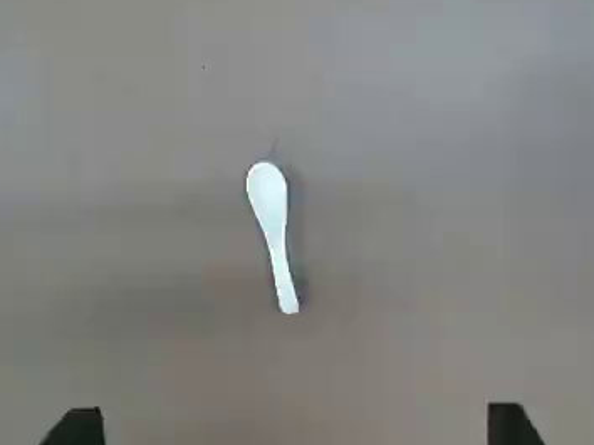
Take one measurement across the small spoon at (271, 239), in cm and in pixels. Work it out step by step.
Physical span ≈ 13.8 cm
Edge pixels: (264, 161), (277, 301)
Span in the image = √((277 − 264)² + (301 − 161)²) = 141 px
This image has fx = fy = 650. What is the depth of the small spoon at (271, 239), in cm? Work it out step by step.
Depth = focal length × physical span / span in the image = 650 × 13.8 / 141 = 63.6 cm
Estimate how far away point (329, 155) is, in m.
0.610
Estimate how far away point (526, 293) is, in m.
0.617
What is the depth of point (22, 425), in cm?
64.9
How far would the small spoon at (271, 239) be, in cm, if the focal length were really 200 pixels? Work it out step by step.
Depth = focal length × physical span / span in the image = 200 × 13.8 / 141 = 19.6 cm
